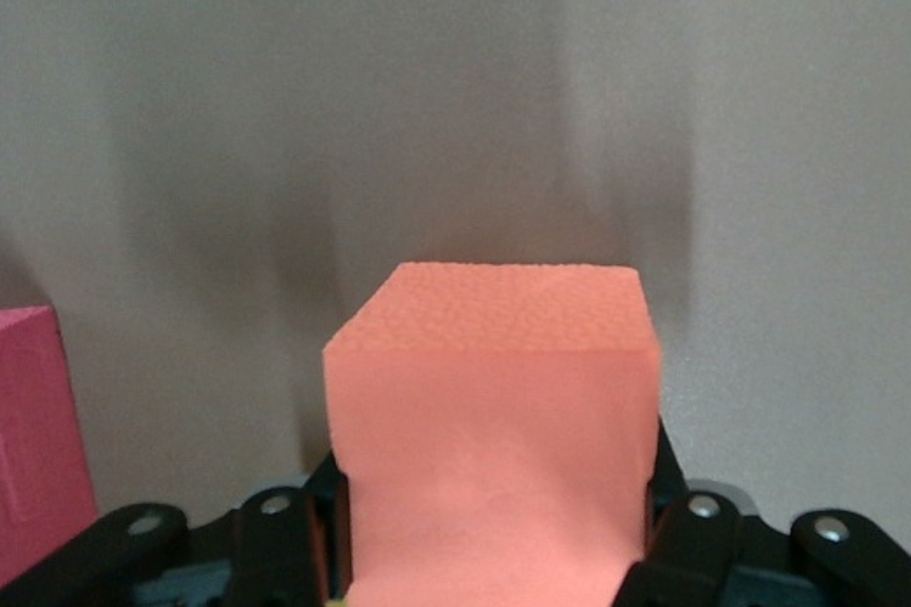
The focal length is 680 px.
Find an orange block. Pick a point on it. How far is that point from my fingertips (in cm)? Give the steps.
Where the fingertips would meet: at (508, 466), depth ≈ 16.4 cm
Orange block: at (493, 390), depth ≈ 11.6 cm
Ahead = object depth - fingertip depth = 11.6 - 16.4 = -4.8 cm
Right of the fingertips ≈ 0.1 cm
Down from the fingertips ≈ -3.1 cm
Straight-line distance = sqrt(ahead^2 + right^2 + down^2) = sqrt((-4.8)^2 + 0.1^2 + (-3.1)^2) = 5.7 cm
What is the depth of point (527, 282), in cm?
15.5
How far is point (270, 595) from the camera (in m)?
0.085
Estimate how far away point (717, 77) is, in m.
0.168
